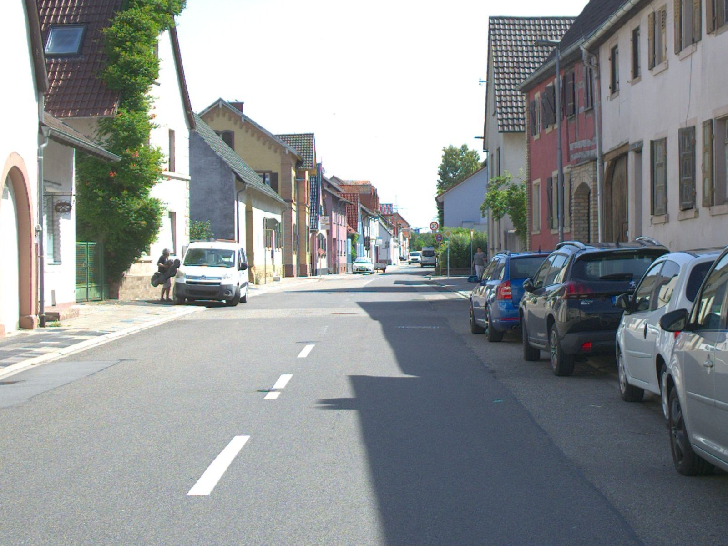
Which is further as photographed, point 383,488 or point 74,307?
point 74,307

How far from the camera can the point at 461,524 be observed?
8583 mm

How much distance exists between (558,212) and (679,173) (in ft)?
52.2

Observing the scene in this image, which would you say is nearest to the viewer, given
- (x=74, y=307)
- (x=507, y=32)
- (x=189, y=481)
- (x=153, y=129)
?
(x=189, y=481)

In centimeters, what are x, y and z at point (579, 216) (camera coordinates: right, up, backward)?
(555, 144, -4006)

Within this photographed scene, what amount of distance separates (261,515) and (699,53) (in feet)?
64.1

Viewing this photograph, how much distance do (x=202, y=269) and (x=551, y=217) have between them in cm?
1069

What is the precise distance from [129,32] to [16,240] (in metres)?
18.5

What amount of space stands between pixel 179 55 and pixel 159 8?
3.73 m

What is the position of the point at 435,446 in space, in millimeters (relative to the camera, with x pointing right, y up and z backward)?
(556, -1339, -12151)

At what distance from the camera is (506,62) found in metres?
64.5

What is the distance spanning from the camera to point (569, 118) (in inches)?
1632

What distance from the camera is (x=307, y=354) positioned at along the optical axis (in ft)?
72.1

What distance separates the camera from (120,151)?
38.0 meters

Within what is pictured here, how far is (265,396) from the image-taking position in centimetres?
1585

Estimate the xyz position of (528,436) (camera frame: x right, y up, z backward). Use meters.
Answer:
(1.33, -1.31, -12.66)

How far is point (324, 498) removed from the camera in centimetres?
942

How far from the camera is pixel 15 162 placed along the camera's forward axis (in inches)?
1056

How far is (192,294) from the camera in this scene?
4297cm

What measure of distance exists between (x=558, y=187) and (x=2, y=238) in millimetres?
21506

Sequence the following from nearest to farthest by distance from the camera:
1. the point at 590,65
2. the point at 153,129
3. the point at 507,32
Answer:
the point at 590,65, the point at 153,129, the point at 507,32

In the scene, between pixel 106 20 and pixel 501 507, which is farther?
pixel 106 20

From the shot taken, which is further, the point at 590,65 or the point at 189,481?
the point at 590,65
